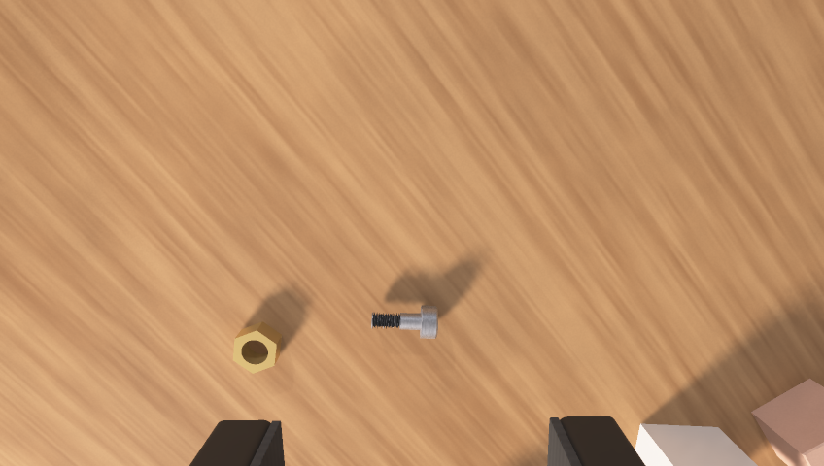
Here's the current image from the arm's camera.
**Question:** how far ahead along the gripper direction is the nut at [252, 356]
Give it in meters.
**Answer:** about 0.108 meters

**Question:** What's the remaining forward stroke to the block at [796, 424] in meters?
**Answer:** about 0.104 meters

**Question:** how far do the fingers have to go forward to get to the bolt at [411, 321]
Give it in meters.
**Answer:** about 0.104 meters

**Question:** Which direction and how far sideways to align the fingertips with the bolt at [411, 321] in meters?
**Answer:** 0.002 meters left

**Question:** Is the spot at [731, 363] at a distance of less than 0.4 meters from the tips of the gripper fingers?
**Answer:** yep

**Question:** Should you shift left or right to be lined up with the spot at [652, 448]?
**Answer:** right

